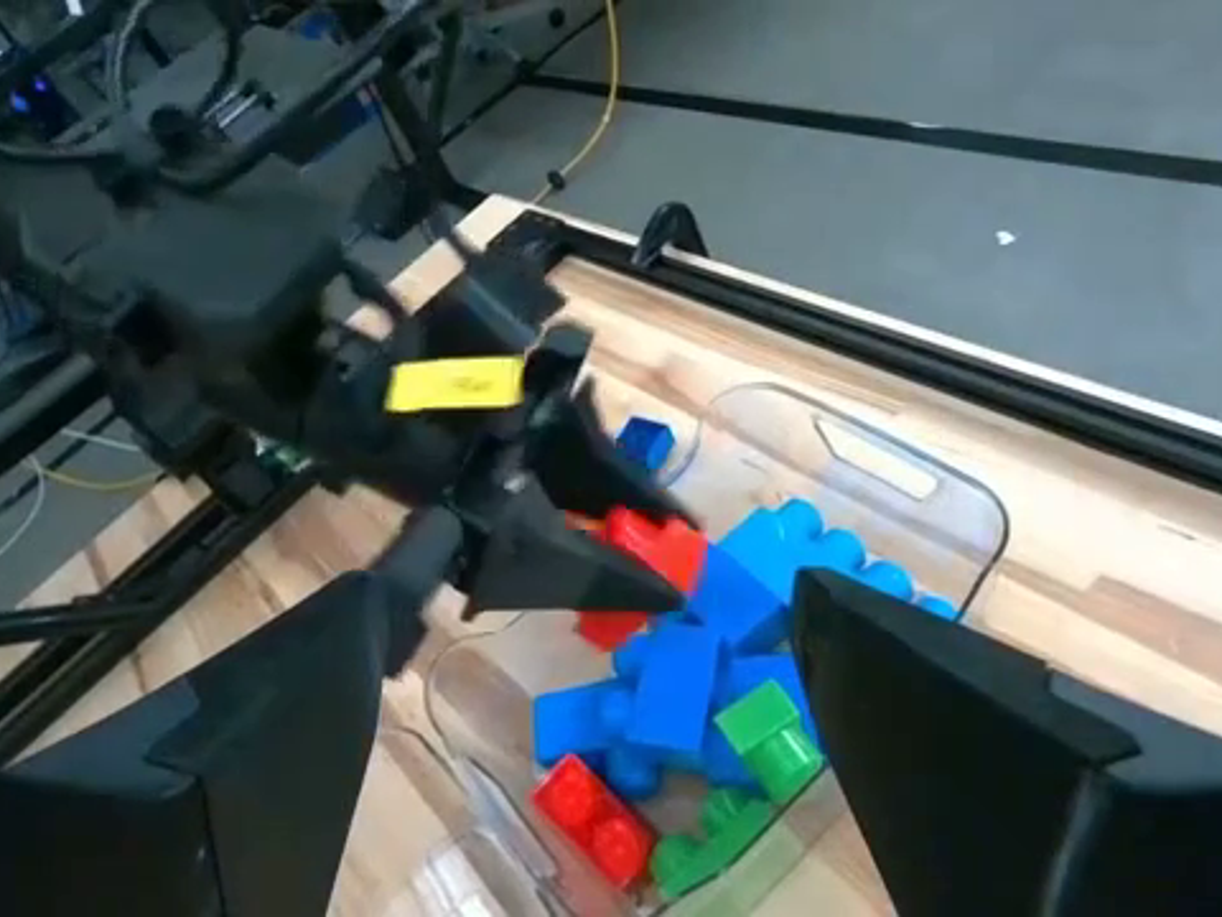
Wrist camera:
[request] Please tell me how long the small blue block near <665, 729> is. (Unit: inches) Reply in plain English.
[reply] The estimate for the length of the small blue block near <665, 729> is 2.5 in.
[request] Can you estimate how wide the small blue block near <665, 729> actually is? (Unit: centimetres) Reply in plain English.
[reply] The breadth of the small blue block near <665, 729> is about 3.6 cm.
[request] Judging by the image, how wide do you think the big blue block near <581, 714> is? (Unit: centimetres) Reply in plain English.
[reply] The physical width of the big blue block near <581, 714> comes out to 3.4 cm.
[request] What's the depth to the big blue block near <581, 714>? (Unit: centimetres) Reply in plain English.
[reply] The distance from the camera to the big blue block near <581, 714> is 44.9 cm.
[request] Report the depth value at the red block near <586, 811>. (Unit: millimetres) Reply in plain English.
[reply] The distance from the camera to the red block near <586, 811> is 401 mm.
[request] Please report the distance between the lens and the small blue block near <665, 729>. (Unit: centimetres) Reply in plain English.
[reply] Along the camera's viewing axis, the small blue block near <665, 729> is 39.5 cm out.
